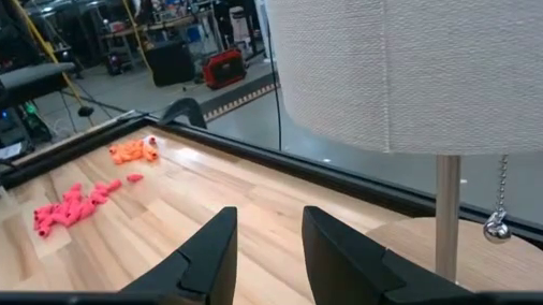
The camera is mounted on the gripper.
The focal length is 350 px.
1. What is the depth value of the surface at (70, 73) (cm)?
Approx. 104.8 cm
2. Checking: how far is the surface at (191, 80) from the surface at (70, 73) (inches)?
Approx. 164.4 in
